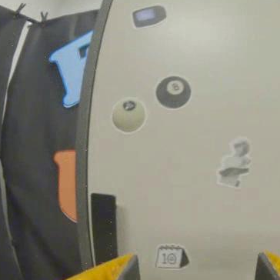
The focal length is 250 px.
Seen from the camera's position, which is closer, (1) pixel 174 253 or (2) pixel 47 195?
(1) pixel 174 253

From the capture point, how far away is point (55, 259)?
962 millimetres

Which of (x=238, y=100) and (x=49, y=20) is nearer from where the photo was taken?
(x=238, y=100)

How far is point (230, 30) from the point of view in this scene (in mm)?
289

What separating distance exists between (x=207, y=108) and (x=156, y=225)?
17.1 cm

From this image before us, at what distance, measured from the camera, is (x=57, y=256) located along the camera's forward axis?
0.961m

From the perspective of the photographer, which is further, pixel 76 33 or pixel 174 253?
pixel 76 33

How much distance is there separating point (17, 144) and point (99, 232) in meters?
0.955

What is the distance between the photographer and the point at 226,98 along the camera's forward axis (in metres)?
0.280

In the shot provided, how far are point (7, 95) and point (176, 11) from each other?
3.622 ft

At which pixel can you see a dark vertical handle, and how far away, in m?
(102, 228), 0.282 m

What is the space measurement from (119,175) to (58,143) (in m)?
0.784

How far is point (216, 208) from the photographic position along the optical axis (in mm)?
269

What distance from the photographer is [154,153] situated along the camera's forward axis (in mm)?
295

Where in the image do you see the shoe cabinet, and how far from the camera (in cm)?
(225, 134), 27.6 cm

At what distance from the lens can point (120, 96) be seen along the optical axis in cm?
31.4

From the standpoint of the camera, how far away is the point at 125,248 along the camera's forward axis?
294 mm

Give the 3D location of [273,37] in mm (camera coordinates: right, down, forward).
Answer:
(163, -161, 272)

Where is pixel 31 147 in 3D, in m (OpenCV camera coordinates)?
(-0.488, 0.024, 1.053)
